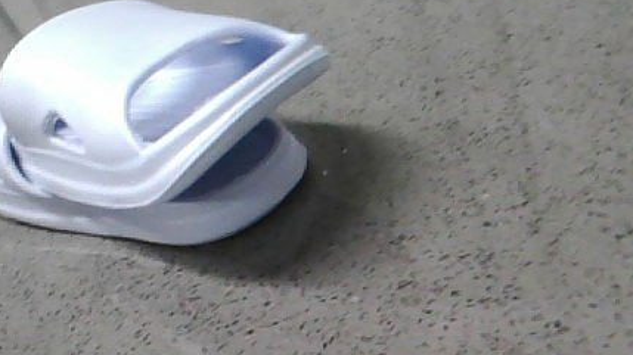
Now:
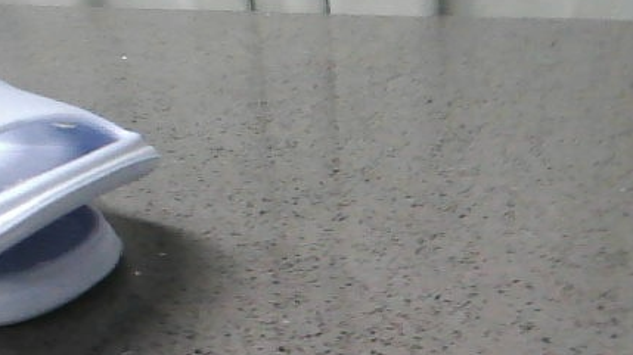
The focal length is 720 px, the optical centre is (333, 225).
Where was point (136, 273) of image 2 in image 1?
[324, 173]
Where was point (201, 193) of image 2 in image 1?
[372, 86]
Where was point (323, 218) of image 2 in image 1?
[506, 86]
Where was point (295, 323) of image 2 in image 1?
[497, 196]
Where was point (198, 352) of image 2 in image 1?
[401, 238]
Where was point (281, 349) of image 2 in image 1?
[486, 224]
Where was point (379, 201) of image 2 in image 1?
[566, 57]
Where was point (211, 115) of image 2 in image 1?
[367, 7]
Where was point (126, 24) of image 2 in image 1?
out of view
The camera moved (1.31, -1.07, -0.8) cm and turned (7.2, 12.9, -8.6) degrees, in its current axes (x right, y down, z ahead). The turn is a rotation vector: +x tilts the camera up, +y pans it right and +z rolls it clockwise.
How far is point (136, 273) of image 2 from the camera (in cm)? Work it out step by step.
Same point in image 1: (324, 173)
Lens distortion: small
With the camera's turn undone = (324, 173) rotated by (-7.2, -12.9, 8.6) degrees = (160, 250)
Shift in x = 160 - 136 = 24 px
Pixels from centre = 160 - 333 = -173 px
Depth = (focal length * move right - pixels from centre * move ahead) / shift = (720 * 1.31 - (-173) * (-0.8)) / 24 = (943.2 - 138.4) / 24 = 804.8 / 24 = 33.5 cm
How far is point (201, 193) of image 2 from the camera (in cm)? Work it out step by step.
Same point in image 1: (372, 86)
Lens distortion: small
With the camera's turn undone = (372, 86) rotated by (-7.2, -12.9, 8.6) degrees = (223, 172)
Shift in x = 223 - 201 = 22 px
Pixels from centre = 223 - 333 = -110 px
Depth = (focal length * move right - pixels from centre * move ahead) / shift = (720 * 1.31 - (-110) * (-0.8)) / 22 = (943.2 - 88) / 22 = 855.2 / 22 = 38.9 cm
